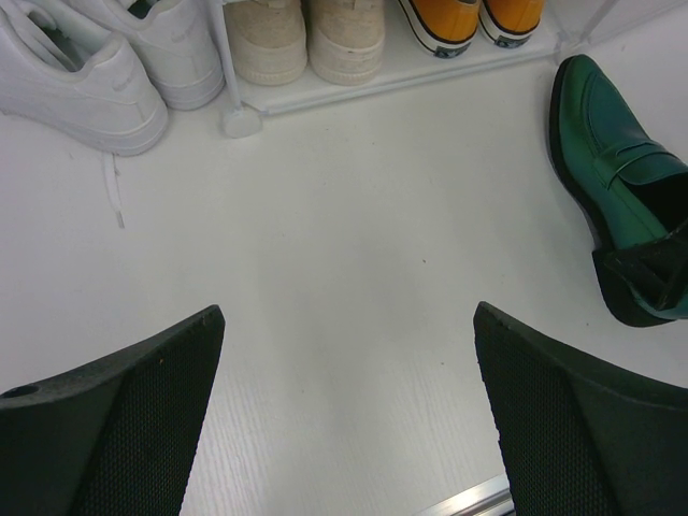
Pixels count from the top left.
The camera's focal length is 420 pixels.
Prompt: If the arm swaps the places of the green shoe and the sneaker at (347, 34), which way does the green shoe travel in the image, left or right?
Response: left

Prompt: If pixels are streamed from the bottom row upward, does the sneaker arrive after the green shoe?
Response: yes

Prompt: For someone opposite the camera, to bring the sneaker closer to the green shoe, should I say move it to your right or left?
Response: left

